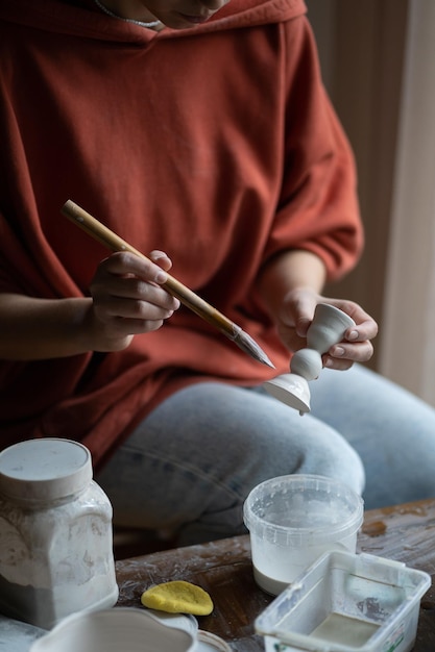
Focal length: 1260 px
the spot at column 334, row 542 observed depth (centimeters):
120
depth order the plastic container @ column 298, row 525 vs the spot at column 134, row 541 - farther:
spot at column 134, row 541
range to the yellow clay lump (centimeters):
119
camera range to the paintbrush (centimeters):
123
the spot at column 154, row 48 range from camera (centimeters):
148
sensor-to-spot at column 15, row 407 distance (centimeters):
149
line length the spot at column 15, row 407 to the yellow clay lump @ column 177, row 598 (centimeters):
39
